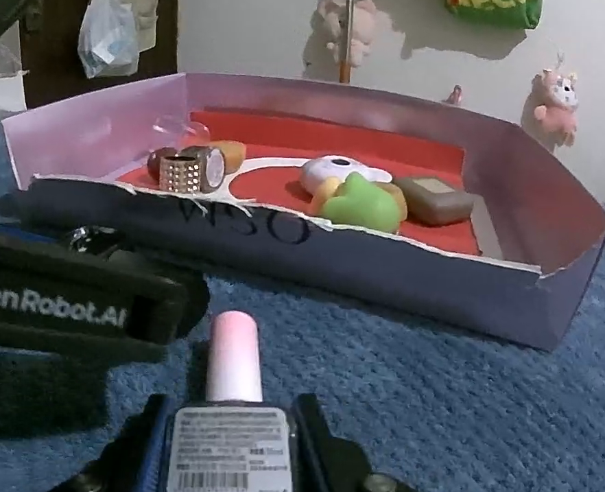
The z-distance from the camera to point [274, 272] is 190mm.
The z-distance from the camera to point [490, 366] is 158mm.
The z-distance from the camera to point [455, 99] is 1313mm.
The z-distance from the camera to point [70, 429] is 109mm.
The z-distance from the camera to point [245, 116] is 374mm.
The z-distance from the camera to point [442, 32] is 1256mm.
